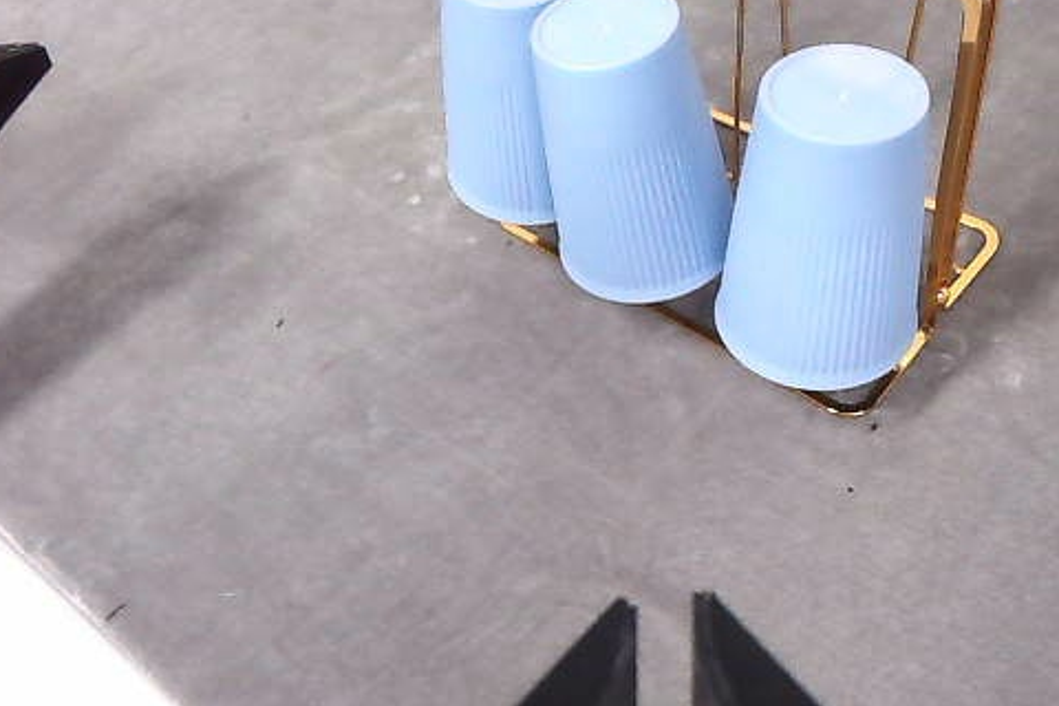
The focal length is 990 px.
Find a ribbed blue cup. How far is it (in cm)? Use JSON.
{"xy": [815, 305], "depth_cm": 35.1}
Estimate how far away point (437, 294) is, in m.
0.503
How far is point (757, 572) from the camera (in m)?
0.391
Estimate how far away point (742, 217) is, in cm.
35.2
